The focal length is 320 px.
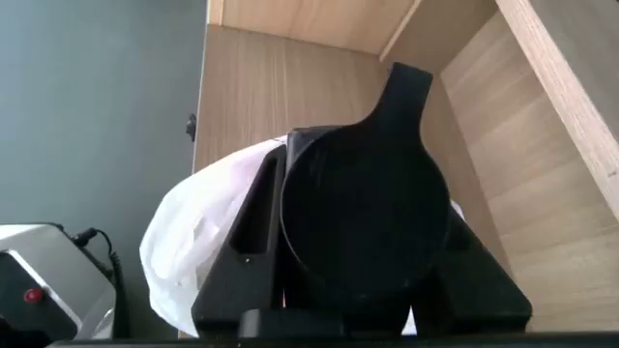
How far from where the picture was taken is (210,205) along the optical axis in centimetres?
32.0

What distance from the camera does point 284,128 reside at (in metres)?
0.446

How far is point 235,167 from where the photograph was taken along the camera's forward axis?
1.072 ft

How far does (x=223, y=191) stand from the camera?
329 millimetres

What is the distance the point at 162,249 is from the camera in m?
0.276

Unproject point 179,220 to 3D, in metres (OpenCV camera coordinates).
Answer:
(-0.121, 0.047, 0.292)

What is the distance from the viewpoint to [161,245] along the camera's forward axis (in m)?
0.276

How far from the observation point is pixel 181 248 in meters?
0.293

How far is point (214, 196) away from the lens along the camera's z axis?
0.321m

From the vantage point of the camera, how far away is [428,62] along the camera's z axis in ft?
2.008
